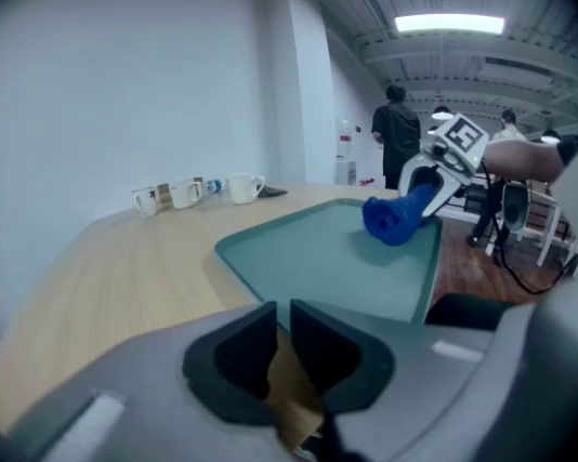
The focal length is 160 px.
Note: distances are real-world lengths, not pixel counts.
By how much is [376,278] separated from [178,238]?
322mm

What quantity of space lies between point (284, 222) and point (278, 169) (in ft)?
3.56

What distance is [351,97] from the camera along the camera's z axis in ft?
6.44

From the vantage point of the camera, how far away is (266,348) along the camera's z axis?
88 mm

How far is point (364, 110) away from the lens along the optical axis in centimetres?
229.8

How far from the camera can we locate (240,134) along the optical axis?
95.9 centimetres

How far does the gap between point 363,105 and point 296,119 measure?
7.144ft

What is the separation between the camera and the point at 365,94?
7.309ft

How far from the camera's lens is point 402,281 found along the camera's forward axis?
0.500ft

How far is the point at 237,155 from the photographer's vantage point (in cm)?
98.8

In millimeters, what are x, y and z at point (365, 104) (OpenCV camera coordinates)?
(1386, -2190, 2286)

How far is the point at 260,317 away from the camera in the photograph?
8.4 cm

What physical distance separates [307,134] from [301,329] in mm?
1246

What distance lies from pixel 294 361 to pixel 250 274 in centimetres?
9.9

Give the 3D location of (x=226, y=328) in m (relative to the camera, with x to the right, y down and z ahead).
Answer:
(-0.029, 0.047, 0.068)

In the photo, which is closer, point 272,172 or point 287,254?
point 287,254

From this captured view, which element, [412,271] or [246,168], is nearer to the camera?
[412,271]

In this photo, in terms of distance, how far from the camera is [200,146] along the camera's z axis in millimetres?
803

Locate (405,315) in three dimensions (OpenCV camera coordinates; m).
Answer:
(0.107, 0.078, 0.126)

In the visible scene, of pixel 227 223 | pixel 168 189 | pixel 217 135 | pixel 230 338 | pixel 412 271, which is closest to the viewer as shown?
pixel 230 338

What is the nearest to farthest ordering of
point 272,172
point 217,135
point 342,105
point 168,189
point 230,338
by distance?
point 230,338 → point 168,189 → point 217,135 → point 272,172 → point 342,105

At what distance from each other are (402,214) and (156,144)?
1.04 m

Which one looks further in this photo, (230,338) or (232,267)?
(232,267)
